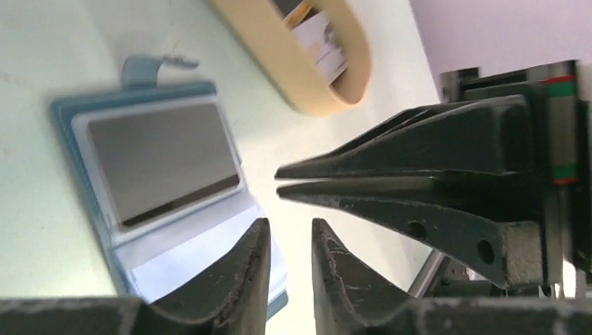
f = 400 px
A straight line from the card holder near x=186, y=257 to the beige oval tray near x=270, y=43 would be 15.4 cm long.
In this image, the depth of the dark grey credit card near x=164, y=161 is roughly 21.6 cm.
The estimated depth of the beige oval tray near x=270, y=43 from the camera is 27.7 cm.
Between pixel x=232, y=197 and pixel x=175, y=264, the object deeper in the scene is pixel x=232, y=197.
Of pixel x=96, y=106 and pixel x=415, y=137, nearest the camera position is pixel x=415, y=137.
Relative to the camera, the card holder near x=186, y=257 sits at a depth of 21.2 cm.
